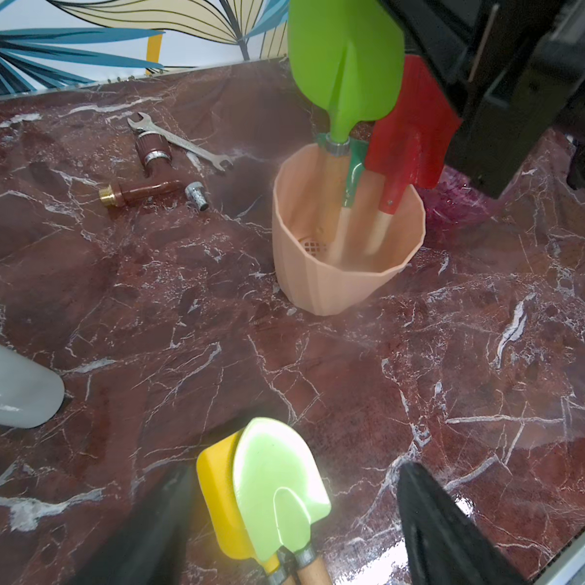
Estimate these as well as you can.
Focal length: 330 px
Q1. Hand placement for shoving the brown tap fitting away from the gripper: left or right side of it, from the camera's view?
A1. right

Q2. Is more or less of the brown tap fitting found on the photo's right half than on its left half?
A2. less

